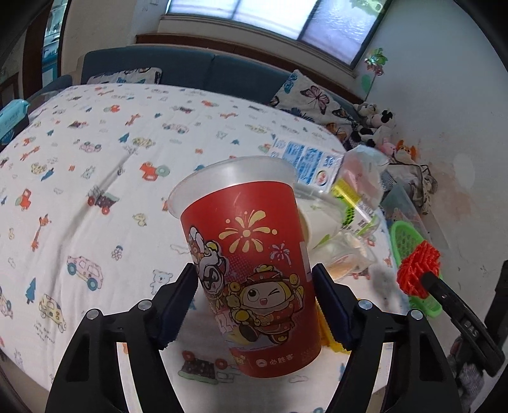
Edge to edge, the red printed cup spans 5.7 centimeters.
